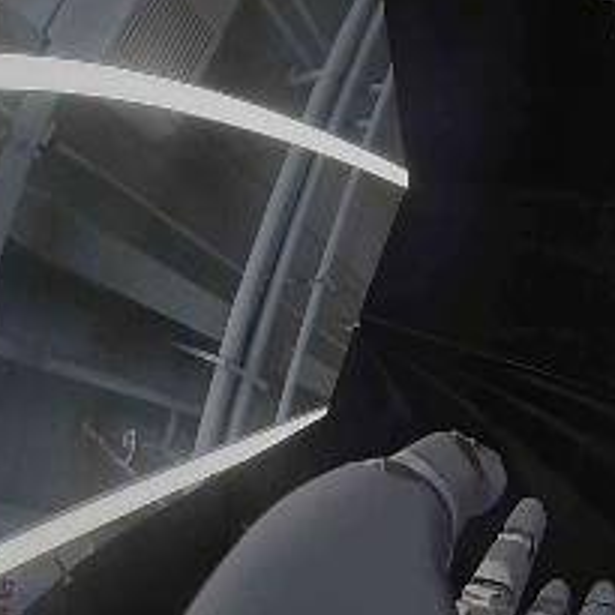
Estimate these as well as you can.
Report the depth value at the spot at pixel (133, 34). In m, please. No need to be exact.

2.20 m

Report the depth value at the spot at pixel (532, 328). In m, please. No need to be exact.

1.22 m

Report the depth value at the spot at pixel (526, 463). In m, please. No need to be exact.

0.94 m

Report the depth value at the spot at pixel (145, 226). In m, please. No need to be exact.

2.41 m

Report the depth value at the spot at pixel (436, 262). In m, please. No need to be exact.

1.59 m

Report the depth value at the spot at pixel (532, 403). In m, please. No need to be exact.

1.09 m

